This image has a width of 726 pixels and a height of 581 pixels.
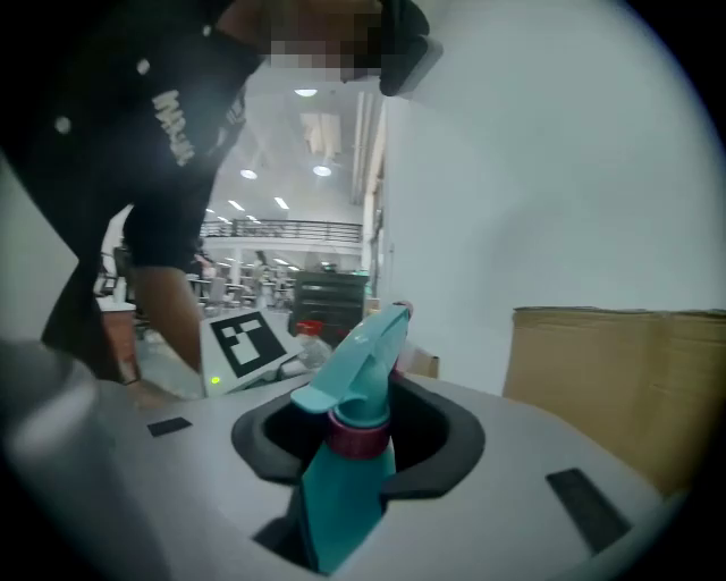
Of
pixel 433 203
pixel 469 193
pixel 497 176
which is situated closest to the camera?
pixel 497 176

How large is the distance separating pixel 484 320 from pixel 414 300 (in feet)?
1.959

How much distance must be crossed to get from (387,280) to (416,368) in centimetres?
118.1

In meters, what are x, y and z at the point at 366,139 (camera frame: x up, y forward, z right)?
(4.089, 3.892, 0.182)

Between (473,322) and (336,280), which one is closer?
(473,322)

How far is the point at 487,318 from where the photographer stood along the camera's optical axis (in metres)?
0.414

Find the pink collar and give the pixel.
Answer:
[361,437]

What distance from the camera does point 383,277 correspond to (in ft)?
6.759

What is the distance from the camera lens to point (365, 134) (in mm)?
3715

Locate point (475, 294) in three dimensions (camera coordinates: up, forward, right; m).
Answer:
(-0.028, 0.476, 0.362)

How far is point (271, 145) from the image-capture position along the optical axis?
12.519ft

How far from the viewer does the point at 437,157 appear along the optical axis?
736mm

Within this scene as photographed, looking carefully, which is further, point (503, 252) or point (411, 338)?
point (411, 338)

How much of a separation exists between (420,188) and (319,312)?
1.052 metres

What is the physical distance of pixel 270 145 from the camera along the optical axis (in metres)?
3.797

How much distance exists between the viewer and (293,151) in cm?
424.5

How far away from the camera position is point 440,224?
73.1cm

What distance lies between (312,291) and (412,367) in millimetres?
758
